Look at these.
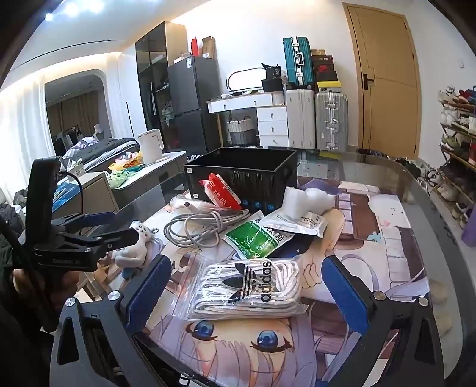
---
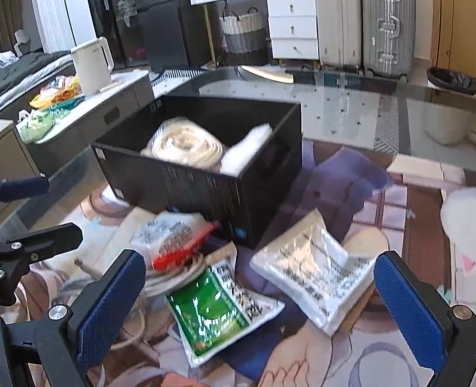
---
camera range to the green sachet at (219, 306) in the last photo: 17.1 centimeters
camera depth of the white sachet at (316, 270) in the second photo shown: 18.3 centimeters
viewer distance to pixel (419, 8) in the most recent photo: 140.0 centimeters
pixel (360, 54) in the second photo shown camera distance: 152.6 centimeters
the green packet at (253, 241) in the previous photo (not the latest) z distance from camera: 21.3 centimeters
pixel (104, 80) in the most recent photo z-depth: 102.4 centimeters
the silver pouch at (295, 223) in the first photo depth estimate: 22.4 centimeters
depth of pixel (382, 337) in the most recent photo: 14.7 centimeters
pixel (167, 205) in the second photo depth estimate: 24.1 centimeters
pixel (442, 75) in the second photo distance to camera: 89.9 centimeters
